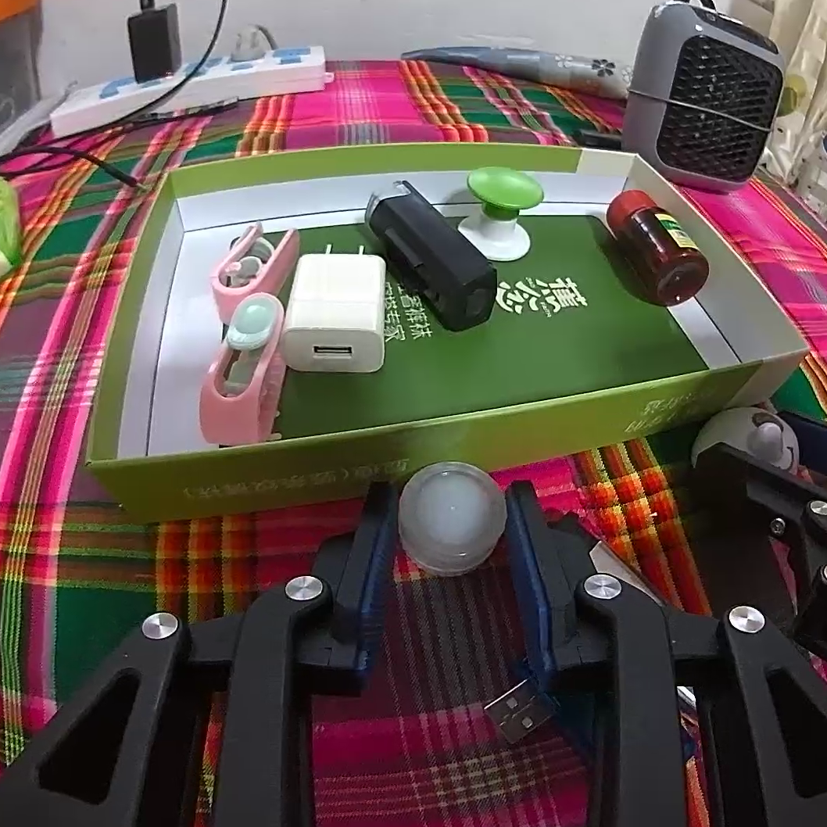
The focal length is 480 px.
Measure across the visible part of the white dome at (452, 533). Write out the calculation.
Physical size ~ 3.0 cm
Edges: (452, 462), (452, 576)
Size in the image = 576 - 462 = 114 px
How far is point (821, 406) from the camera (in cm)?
17.8
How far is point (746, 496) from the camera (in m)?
0.112
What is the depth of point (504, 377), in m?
0.165
